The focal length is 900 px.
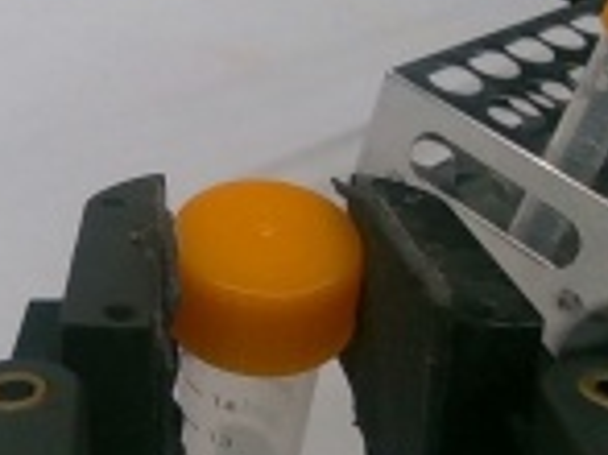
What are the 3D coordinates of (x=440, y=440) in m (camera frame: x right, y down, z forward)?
(0.011, 0.018, 0.079)

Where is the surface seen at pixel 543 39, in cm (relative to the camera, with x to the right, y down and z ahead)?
(8.9, -7.1, 35.8)

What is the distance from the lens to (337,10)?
51.5 centimetres

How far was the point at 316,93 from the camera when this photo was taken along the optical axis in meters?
0.437

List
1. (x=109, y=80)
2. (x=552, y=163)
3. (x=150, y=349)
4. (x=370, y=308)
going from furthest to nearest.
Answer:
1. (x=109, y=80)
2. (x=552, y=163)
3. (x=370, y=308)
4. (x=150, y=349)

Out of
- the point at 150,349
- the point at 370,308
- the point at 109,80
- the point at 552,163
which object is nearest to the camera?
the point at 150,349

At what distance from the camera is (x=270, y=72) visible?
1.456 feet

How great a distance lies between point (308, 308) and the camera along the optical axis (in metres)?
0.090

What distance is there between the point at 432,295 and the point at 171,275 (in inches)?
0.99

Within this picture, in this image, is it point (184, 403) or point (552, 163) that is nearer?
point (184, 403)

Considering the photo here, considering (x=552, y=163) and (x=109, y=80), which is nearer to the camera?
(x=552, y=163)

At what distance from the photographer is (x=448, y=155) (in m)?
0.322

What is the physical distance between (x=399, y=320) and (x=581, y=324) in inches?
4.51

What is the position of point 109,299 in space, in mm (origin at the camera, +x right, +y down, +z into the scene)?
(-17, 6, 78)

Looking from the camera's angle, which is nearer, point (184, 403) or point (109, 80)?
point (184, 403)

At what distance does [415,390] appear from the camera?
8.2 centimetres

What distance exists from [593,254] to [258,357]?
0.703 feet

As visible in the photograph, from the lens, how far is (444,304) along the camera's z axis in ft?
0.257

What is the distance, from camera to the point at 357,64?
0.468m

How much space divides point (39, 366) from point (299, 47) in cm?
41.3

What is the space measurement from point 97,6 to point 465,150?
239 mm

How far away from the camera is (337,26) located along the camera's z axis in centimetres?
49.7
